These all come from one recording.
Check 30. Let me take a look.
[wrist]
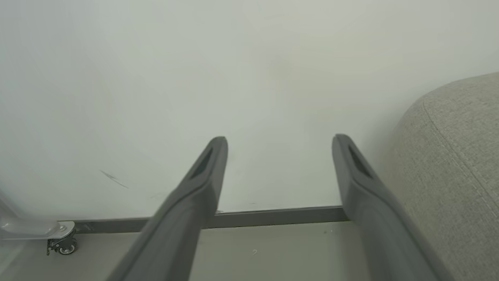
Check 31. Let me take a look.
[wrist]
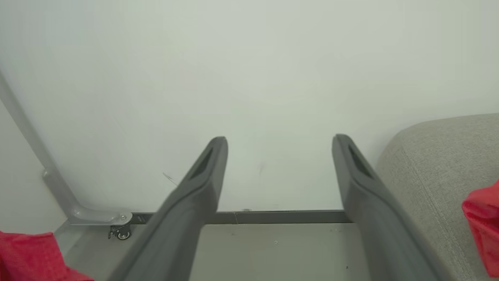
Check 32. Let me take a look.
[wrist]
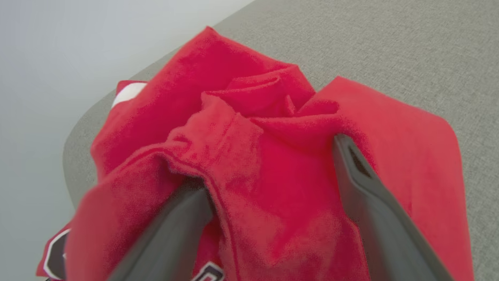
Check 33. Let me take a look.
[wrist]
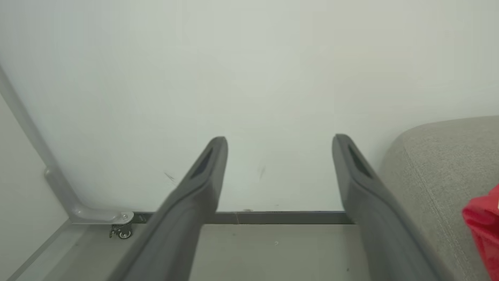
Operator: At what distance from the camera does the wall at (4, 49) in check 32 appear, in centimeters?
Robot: The wall at (4, 49) in check 32 sits 34.0 cm from the camera.
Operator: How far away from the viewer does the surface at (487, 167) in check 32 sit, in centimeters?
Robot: The distance from the camera to the surface at (487, 167) in check 32 is 15.4 cm.
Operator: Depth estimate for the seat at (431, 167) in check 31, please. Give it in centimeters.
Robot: The depth of the seat at (431, 167) in check 31 is 34.7 cm.
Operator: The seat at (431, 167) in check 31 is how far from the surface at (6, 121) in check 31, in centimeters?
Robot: In the real scene, the surface at (6, 121) in check 31 and the seat at (431, 167) in check 31 are separated by 91.3 cm, point to point.
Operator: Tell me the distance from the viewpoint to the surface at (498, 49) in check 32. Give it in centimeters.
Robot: The camera sees the surface at (498, 49) in check 32 at a depth of 20.7 cm.
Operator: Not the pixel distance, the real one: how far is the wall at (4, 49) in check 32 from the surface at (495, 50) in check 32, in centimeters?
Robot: distance from the wall at (4, 49) in check 32 to the surface at (495, 50) in check 32 is roughly 54.2 cm
